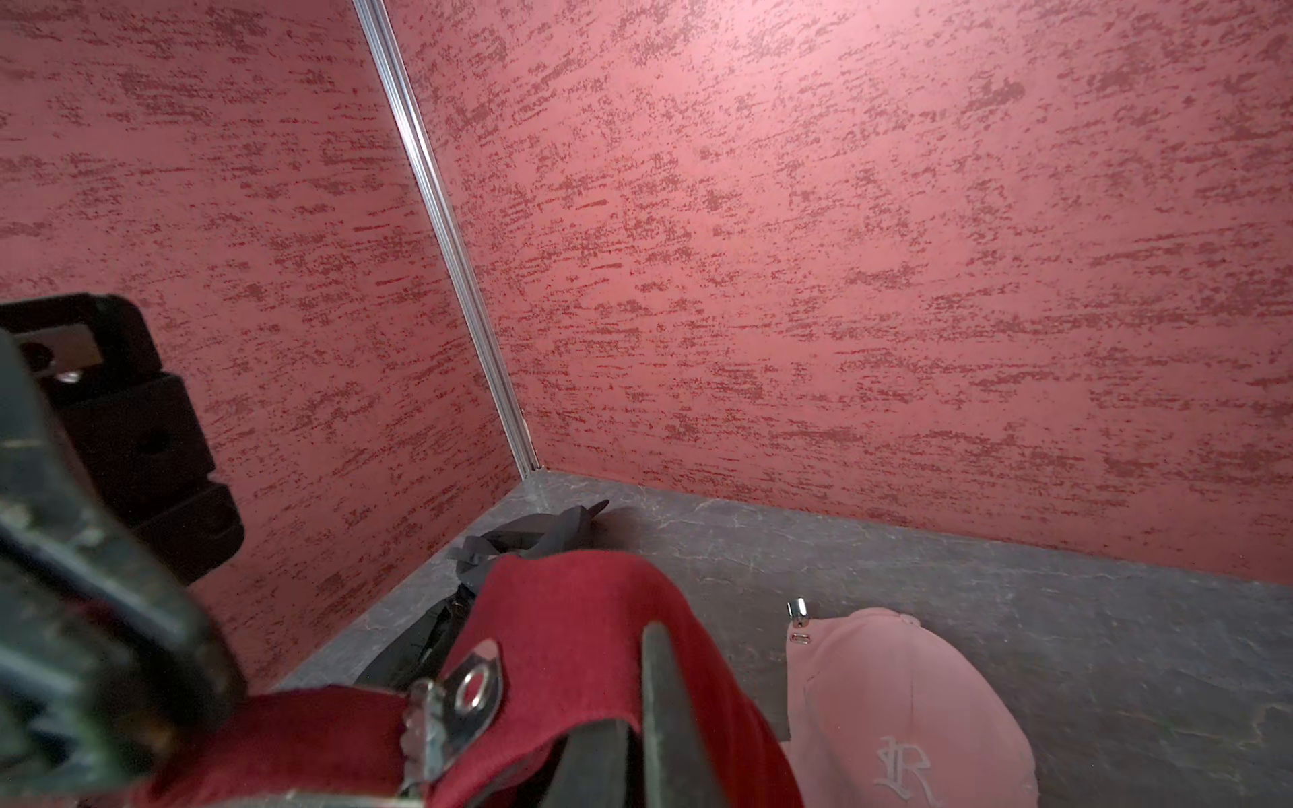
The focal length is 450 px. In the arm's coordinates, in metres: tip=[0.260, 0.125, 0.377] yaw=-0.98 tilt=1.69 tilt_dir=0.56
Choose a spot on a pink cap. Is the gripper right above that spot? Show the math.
Pink cap: at (903, 708)
Going straight down, the gripper lands: below the picture
Error right in the picture ≈ 0.142 m
Error up in the picture ≈ 0.199 m
Picture right, in the arm's axes = (cos(yaw), sin(yaw)) = (cos(-0.98), sin(-0.98)) = (0.557, -0.830)
Picture up, in the arm's axes = (-sin(yaw), cos(yaw)) = (0.830, 0.557)
Move = error right × picture right + error up × picture up = 0.142 × (0.557, -0.830) + 0.199 × (0.830, 0.557) = (0.244, -0.007) m
New position = tip + move = (0.260, 0.125) + (0.244, -0.007) = (0.504, 0.118) m
Distance to move = √(0.244² + (-0.007)²) = 0.244 m
Lined up (within 0.02 m)? 0.244 ≥ 0.02, so no
